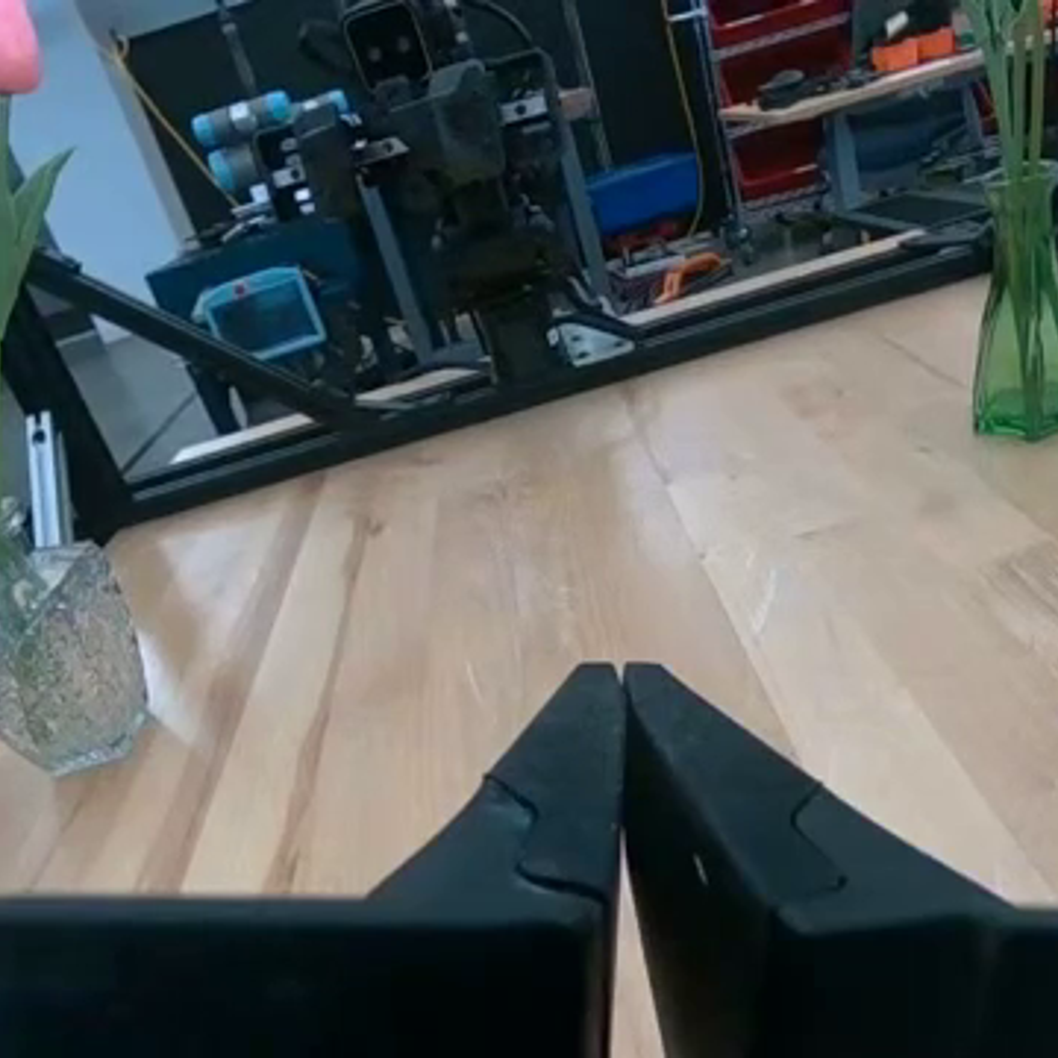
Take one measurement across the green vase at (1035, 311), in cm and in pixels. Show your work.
True span ≈ 12.8 cm
Edge pixels: (1035, 168), (1035, 439)
Apparent span = 439 - 168 = 271 px
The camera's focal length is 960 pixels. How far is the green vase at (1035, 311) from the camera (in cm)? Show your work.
Distance from the camera = focal length * true span / apparent span = 960 * 12.8 / 271 = 45.3 cm
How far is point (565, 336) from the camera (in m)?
0.772
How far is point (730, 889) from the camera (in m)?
0.065
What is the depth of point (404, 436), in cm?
74.1
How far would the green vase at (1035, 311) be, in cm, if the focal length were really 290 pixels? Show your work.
Distance from the camera = focal length * true span / apparent span = 290 * 12.8 / 271 = 13.7 cm
